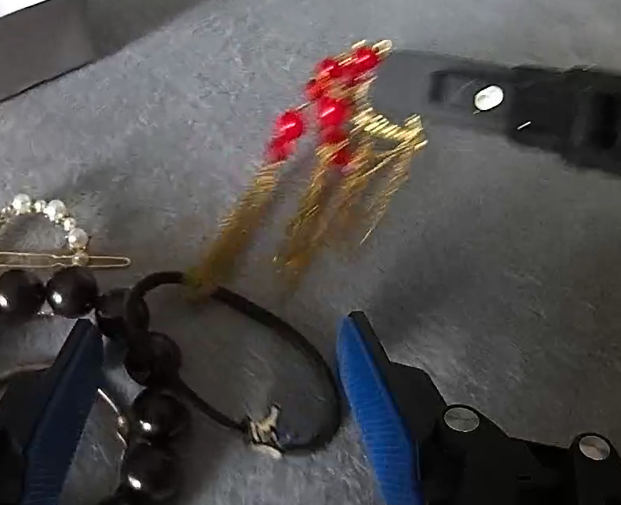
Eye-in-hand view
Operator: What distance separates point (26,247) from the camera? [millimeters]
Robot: Its depth is about 126 millimeters.
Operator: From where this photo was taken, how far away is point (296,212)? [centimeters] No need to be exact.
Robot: Close to 15 centimeters.
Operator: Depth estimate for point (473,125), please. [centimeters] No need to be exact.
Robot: Roughly 12 centimeters.
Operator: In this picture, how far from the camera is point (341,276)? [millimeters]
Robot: I'd estimate 143 millimeters.
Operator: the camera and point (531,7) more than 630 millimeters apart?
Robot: no
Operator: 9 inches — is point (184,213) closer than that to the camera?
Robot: yes
